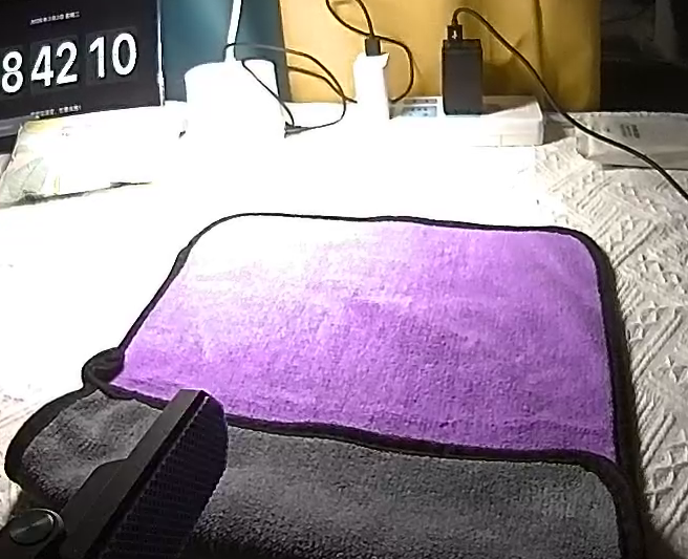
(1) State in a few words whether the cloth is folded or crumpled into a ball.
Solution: Folded, lying flat
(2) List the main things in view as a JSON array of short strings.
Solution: ["purple and grey cloth", "screen showing large digits", "white power strip", "black plug-in adapter", "white plug-in adapter", "cables", "white textured table covering", "black gripper jaw"]
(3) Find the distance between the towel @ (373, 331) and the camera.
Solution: About 38.2 centimetres.
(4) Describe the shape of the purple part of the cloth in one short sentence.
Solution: It is roughly rectangular with rounded corners at the far end.
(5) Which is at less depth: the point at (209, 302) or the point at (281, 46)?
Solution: It looks like the point at (209, 302) is nearer.
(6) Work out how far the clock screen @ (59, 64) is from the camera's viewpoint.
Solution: The depth is 63.7 centimetres.
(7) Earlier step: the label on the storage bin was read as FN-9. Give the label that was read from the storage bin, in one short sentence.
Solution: The storage bin's label was read as FN-9.
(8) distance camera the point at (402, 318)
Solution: Roughly 38.3 centimetres.
